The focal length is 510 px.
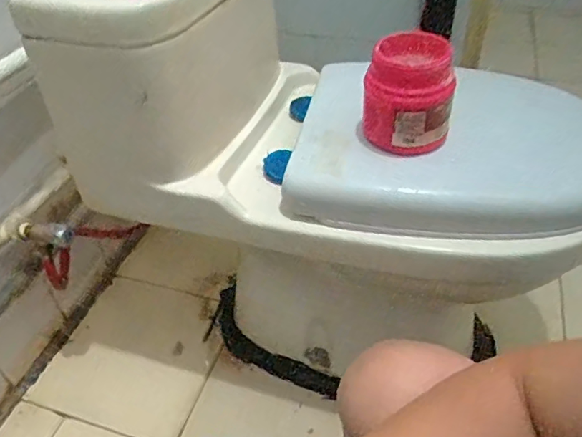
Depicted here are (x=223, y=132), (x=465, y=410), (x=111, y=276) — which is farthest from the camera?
(x=111, y=276)

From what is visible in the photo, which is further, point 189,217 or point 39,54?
point 189,217

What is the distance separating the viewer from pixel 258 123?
2.597ft

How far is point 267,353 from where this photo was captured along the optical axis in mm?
931

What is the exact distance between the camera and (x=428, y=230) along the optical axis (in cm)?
56.7

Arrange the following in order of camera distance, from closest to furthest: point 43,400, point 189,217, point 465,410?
point 465,410 < point 189,217 < point 43,400

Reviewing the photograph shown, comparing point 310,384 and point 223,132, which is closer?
point 223,132

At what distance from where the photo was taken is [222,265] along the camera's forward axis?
1.069m

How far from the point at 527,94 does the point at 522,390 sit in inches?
18.55

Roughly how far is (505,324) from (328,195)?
57.2cm

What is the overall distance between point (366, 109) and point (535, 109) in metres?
0.289

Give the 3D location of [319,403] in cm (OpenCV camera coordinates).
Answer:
(4.8, 31.3, 86.5)

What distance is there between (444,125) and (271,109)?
311 millimetres

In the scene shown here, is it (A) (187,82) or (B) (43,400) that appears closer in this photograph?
(A) (187,82)

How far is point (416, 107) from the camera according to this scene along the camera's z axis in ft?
1.817

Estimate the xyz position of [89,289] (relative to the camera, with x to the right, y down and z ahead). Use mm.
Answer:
(-413, 145, 1048)

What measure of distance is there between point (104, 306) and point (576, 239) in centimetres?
85.9

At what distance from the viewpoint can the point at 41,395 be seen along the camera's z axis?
2.931 ft

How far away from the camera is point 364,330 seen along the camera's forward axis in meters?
0.819

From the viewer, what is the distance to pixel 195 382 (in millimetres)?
915

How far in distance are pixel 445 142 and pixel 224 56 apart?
1.375 ft

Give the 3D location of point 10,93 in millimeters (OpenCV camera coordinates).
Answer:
(-327, -146, 594)

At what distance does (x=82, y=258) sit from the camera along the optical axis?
3.454 feet
